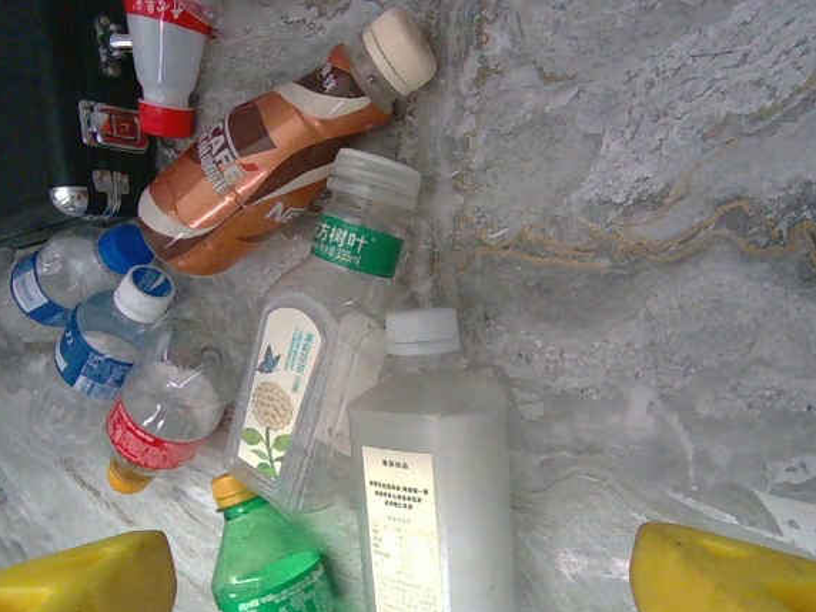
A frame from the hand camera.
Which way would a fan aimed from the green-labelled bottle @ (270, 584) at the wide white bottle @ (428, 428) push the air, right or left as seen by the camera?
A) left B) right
B

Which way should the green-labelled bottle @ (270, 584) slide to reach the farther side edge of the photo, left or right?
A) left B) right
B

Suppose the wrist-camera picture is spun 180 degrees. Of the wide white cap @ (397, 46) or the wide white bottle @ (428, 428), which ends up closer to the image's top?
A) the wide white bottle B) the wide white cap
A

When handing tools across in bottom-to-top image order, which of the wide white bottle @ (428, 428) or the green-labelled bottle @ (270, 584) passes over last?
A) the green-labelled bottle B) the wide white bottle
B

